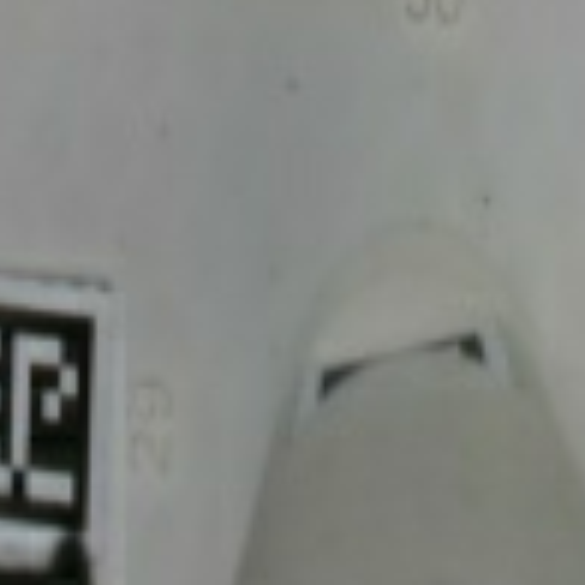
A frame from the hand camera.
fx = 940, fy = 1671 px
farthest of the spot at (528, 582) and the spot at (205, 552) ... The spot at (205, 552).
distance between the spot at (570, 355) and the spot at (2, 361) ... 9.1 centimeters.
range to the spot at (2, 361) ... 15.9 centimeters.
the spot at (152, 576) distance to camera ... 16.0 centimeters.
